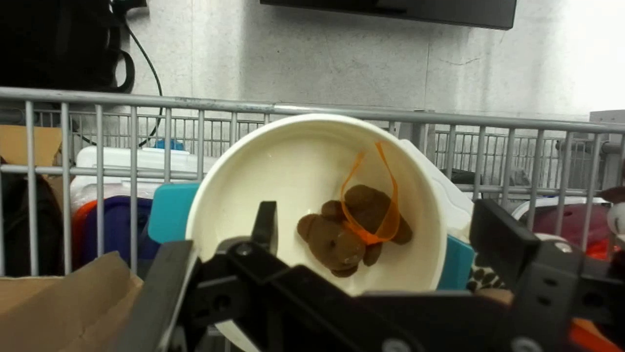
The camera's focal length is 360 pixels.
What's the distance from my viewpoint to pixel (310, 199)?
A: 21 cm B: 14 cm
Answer: A: 21 cm
I need to know which is nearer the camera, pixel (159, 161) or pixel (581, 173).
A: pixel (581, 173) B: pixel (159, 161)
Answer: B: pixel (159, 161)
Determine whether pixel (201, 248) is positioned farther from the camera than pixel (507, 26).
A: Yes B: No
Answer: B: No
What's the depth of pixel (114, 197) in this frame?
A: 30 cm B: 58 cm C: 115 cm
Answer: B: 58 cm
Measure pixel (318, 328) to pixel (159, 161), straight line.
A: 107 cm B: 61 cm
Answer: B: 61 cm
Work out how far pixel (318, 328) is from the camera's viewpoint.
A: 13 cm B: 8 cm C: 22 cm
Answer: B: 8 cm
Roughly how far is pixel (201, 248) from pixel (507, 26) in the actual scene?
A: 94 cm B: 156 cm C: 57 cm
Answer: A: 94 cm
